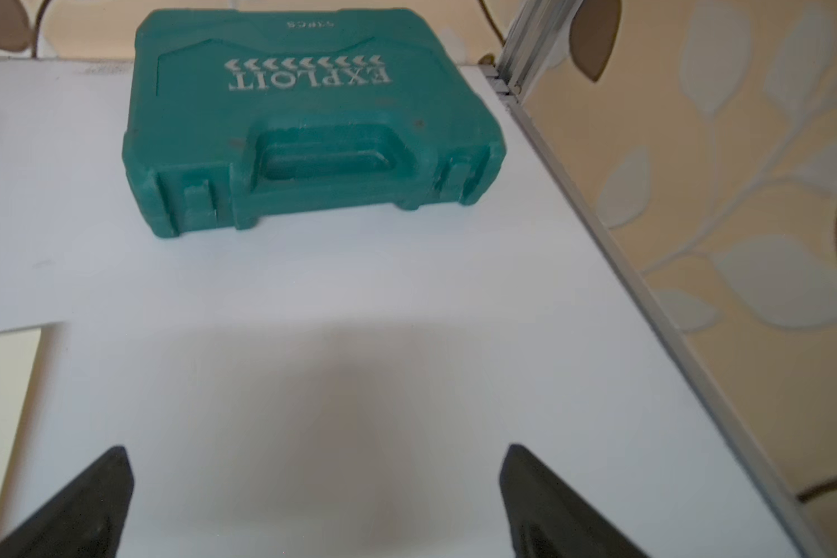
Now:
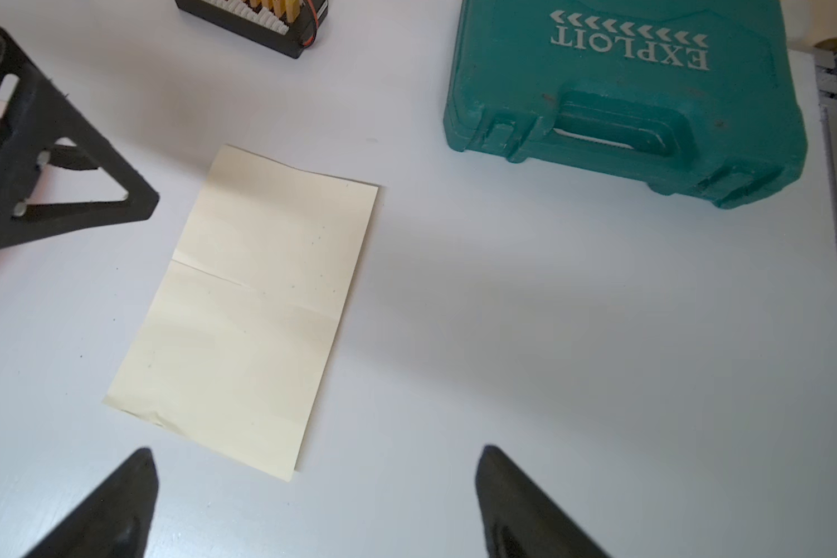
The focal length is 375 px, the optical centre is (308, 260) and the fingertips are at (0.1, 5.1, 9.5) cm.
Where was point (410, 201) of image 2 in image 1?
[107, 322]
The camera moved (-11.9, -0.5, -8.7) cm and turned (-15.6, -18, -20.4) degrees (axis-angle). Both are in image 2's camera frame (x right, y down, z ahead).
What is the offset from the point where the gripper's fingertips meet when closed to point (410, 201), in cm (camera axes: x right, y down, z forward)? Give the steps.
Same point in image 1: (107, 322)
Lens distortion: small
Corrected for the turn = (107, 322) rotated by (15.6, 18, 20.4) degrees = (247, 172)
Disparity in x = 247 - 410 = -163 px
Pixels from centre = 247 - 308 = -61 px
Depth = (focal length × move right - pixels from centre × move ahead) / disparity = (375 × (-11.9) - (-61) × (-8.7)) / (-163) = (-4462.5 - 530.7) / (-163) = -4993.2 / (-163) = 30.6 cm
Right of the camera ≈ 8.3 cm
Down from the camera ≈ -4.5 cm
Offset = (right, down, depth) - fingertips = (8.3, -4.5, 30.6) - (0.1, 5.1, 9.5) = (8.2, -9.6, 21.1) cm
Between the fingers? no
